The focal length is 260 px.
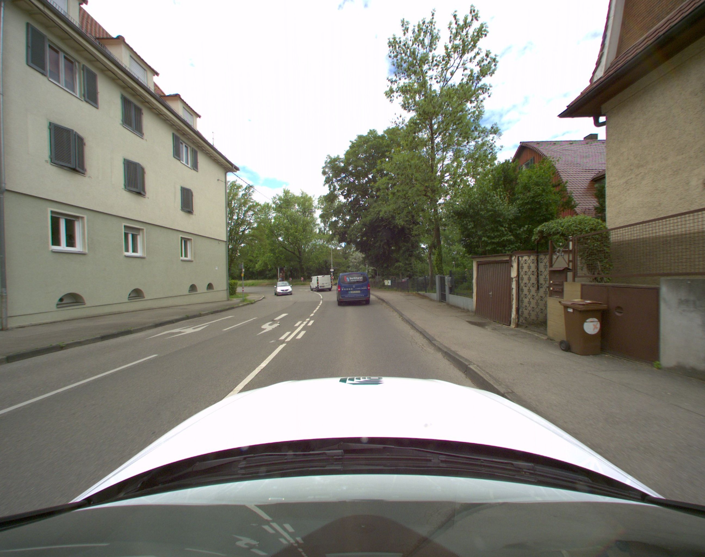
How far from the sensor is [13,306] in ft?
27.0

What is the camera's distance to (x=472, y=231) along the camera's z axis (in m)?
9.70

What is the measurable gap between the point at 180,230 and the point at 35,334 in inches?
379

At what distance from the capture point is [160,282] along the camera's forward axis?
14.4m

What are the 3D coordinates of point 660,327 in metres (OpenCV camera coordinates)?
(4.28, 0.71, 3.73)

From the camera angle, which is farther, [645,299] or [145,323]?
[145,323]

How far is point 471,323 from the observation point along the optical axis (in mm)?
7950

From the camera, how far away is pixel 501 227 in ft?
30.5

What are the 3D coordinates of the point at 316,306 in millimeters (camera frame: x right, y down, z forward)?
(-2274, 1654, 14698)

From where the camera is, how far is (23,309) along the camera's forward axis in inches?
334

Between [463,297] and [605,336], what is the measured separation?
20.2ft

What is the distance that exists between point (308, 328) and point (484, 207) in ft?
24.4

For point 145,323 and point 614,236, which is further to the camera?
point 145,323

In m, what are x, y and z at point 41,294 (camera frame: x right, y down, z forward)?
(-10.73, 0.60, 8.97)

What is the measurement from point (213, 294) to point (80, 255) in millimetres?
9658

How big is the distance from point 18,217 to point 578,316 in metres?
15.3

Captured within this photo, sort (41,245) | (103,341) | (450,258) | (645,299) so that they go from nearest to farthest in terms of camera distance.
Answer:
(645,299) → (103,341) → (41,245) → (450,258)

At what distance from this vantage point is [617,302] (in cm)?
433

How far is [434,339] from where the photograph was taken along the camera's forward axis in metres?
6.09

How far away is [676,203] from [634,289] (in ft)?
6.59

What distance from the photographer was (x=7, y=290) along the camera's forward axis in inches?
315

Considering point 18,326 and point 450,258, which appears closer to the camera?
point 18,326

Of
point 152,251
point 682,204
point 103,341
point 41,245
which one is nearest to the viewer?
point 682,204
